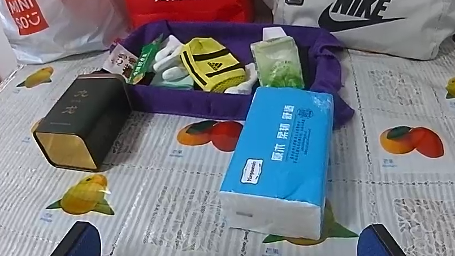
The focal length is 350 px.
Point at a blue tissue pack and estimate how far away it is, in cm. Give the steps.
Pixel: (279, 163)
Edge pixels: (232, 155), (327, 167)
Apparent span = √((327 − 232)² + (167 − 155)²) = 96 px
Real span ≈ 8.7 cm
Depth = focal length × real span ÷ apparent span = 350 × 8.7 ÷ 96 = 31.7 cm
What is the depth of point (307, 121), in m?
0.338
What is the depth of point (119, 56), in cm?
52.8
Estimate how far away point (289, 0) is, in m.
0.549
